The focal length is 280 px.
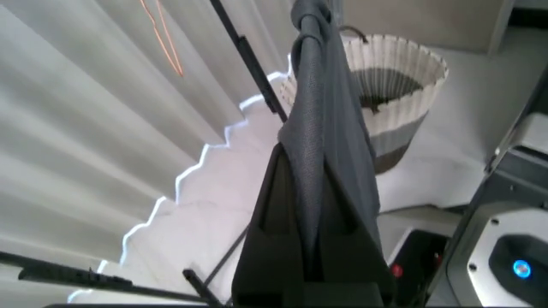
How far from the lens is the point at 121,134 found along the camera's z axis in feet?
4.04

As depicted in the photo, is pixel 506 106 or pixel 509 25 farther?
pixel 509 25

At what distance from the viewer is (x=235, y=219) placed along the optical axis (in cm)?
132.1

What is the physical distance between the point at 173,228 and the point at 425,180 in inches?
46.94

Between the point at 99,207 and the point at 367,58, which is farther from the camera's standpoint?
the point at 99,207

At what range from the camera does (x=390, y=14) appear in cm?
146.6

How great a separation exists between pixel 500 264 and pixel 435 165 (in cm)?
92.4

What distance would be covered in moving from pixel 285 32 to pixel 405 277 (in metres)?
1.40

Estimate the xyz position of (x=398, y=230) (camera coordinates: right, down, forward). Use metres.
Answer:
(0.368, 0.217, 0.803)

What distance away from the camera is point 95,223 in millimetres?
1326

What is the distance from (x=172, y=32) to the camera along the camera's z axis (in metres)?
1.17

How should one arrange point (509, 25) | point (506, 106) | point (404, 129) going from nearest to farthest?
point (404, 129)
point (506, 106)
point (509, 25)

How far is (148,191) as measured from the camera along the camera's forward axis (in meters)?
1.45

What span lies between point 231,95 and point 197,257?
0.86 meters

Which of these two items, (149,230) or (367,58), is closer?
(367,58)

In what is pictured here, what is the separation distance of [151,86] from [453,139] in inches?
51.89

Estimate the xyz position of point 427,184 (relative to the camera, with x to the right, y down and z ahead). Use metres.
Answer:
(0.616, 0.114, 1.094)

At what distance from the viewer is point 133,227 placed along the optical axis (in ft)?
4.86

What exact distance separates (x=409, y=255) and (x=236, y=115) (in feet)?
3.77

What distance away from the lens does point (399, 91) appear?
109.3cm

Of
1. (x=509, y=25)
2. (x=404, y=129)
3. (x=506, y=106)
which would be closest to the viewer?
(x=404, y=129)

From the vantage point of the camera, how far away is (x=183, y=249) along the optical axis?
1.33 metres

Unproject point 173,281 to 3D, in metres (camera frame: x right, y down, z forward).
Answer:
(-0.448, 0.578, 1.266)
